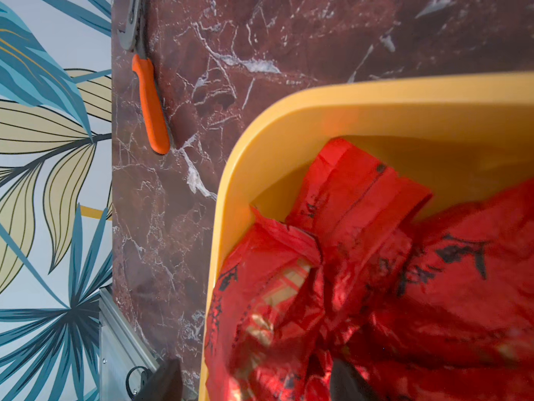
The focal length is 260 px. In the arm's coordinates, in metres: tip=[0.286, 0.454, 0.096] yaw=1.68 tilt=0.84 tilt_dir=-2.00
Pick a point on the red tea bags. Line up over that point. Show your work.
Red tea bags: at (449, 297)
Where the gripper would land: (255, 373)
Offset right in the picture ≈ 0.050 m
Offset up in the picture ≈ 0.029 m
Picture right, in the arm's axes = (cos(yaw), sin(yaw)) = (cos(1.68), sin(1.68)) = (-0.109, 0.994)
Picture up, in the arm's axes = (-sin(yaw), cos(yaw)) = (-0.994, -0.109)
Move = offset right × picture right + offset up × picture up = 0.050 × (-0.109, 0.994) + 0.029 × (-0.994, -0.109) = (-0.034, 0.047) m
Target = tip + move = (0.286, 0.454) + (-0.034, 0.047) = (0.252, 0.501) m
Length of the move = √((-0.034)² + 0.047²) = 0.058 m
Lined up before the move (within 0.02 m)? 0.058 ≥ 0.02, so no
